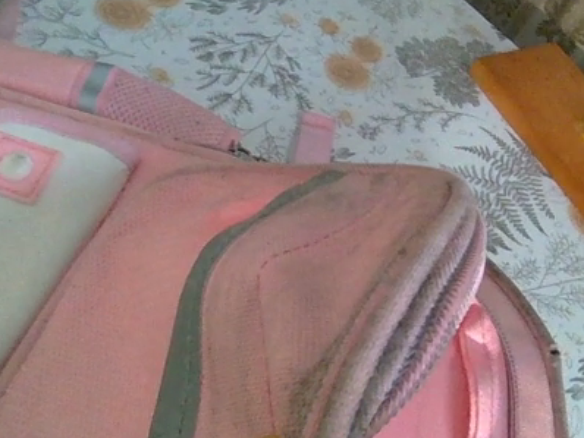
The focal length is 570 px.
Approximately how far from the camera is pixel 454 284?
83 millimetres

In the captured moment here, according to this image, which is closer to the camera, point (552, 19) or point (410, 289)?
point (410, 289)

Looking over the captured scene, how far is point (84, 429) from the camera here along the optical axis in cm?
16.9

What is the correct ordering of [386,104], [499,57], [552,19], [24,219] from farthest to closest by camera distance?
[552,19], [499,57], [386,104], [24,219]

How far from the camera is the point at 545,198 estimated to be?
47.3 cm

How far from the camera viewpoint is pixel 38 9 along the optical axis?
1.369 feet

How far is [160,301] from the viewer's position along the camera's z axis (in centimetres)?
20.3

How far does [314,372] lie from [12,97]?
0.813 ft

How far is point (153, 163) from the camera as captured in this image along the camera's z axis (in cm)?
24.6

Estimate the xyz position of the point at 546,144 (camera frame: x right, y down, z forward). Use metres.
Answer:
(0.220, -0.064, 0.494)

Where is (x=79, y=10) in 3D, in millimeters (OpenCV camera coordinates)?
(-155, -151, 428)

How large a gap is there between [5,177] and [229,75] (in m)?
0.24

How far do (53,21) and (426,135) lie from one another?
0.29 m

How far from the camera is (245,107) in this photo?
1.394 feet

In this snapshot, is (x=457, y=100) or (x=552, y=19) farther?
(x=552, y=19)

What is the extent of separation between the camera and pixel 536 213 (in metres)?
0.46

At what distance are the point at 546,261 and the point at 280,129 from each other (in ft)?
0.74

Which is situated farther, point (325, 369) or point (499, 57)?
point (499, 57)

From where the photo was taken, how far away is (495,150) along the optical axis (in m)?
0.49

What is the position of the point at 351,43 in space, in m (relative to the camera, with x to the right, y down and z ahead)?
(0.052, -0.152, 0.507)

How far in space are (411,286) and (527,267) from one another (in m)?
0.38

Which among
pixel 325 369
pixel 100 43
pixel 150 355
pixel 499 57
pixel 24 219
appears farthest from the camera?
pixel 499 57

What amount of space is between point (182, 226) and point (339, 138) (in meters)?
0.24
